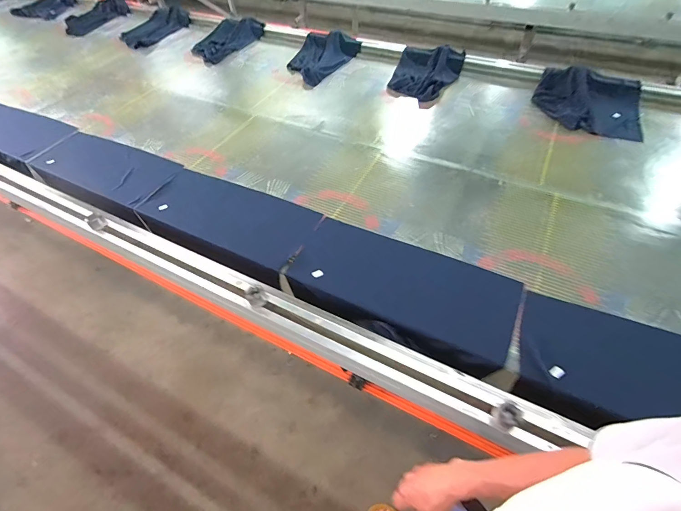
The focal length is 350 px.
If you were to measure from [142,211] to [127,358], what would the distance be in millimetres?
864

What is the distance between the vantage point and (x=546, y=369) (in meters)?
0.65

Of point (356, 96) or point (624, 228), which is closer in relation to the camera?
point (624, 228)

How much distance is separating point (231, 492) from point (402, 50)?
1779 mm

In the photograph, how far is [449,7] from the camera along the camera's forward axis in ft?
6.05

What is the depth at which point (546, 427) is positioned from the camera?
1.835ft

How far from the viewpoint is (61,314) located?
1.70 m

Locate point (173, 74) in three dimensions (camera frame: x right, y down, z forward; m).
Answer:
(-0.712, -0.771, 1.486)

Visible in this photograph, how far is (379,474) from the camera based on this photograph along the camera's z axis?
1.22m

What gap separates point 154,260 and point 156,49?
1344mm

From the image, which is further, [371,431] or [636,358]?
[371,431]

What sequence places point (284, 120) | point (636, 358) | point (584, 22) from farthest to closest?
point (584, 22), point (284, 120), point (636, 358)

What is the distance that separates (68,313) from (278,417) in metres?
1.21

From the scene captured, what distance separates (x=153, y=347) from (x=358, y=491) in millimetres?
1035

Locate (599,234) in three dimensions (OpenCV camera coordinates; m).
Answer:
(0.605, -0.049, 0.820)

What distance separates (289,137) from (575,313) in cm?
92.5

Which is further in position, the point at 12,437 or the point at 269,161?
the point at 12,437

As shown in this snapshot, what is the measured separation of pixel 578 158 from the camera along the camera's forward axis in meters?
0.97

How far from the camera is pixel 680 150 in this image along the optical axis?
3.205 feet

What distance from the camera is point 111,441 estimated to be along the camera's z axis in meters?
1.31

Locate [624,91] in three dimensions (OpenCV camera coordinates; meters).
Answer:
(0.923, -0.535, 1.139)

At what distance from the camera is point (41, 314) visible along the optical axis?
169.7cm

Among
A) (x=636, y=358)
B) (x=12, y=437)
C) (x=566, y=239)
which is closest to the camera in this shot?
(x=636, y=358)
